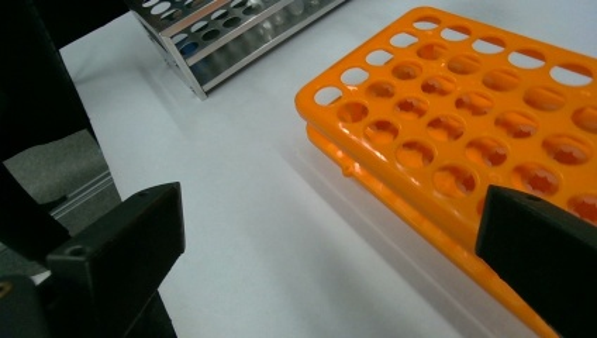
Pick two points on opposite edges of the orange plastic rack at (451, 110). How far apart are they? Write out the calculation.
Real size ≈ 12.7 cm
Edge pixels: (414, 229), (562, 50)
Apparent size = sqrt((562 - 414)^2 + (229 - 50)^2) = 232 px
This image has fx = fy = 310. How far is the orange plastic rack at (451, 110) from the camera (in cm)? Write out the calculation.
Depth = focal length * real size / apparent size = 310 * 12.7 / 232 = 17.0 cm
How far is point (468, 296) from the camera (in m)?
0.153
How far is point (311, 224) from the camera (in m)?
0.196
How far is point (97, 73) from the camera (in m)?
0.375
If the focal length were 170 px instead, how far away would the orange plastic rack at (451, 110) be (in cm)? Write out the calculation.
Depth = focal length * real size / apparent size = 170 * 12.7 / 232 = 9.3 cm
